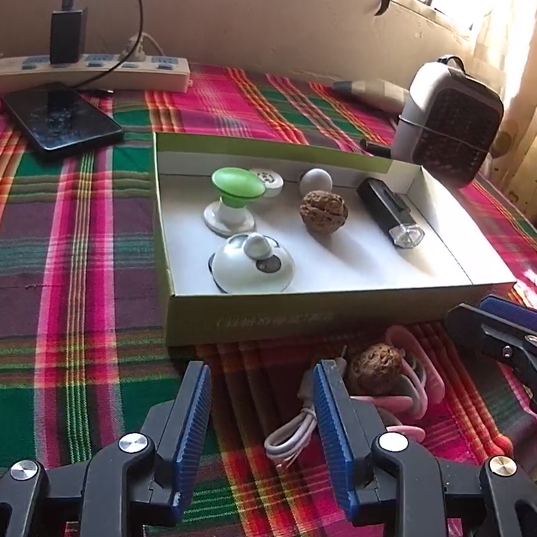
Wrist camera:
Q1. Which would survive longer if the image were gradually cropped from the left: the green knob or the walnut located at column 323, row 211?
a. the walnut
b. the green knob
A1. a

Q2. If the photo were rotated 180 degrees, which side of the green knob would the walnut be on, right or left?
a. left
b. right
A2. a

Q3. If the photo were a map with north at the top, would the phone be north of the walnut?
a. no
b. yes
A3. b

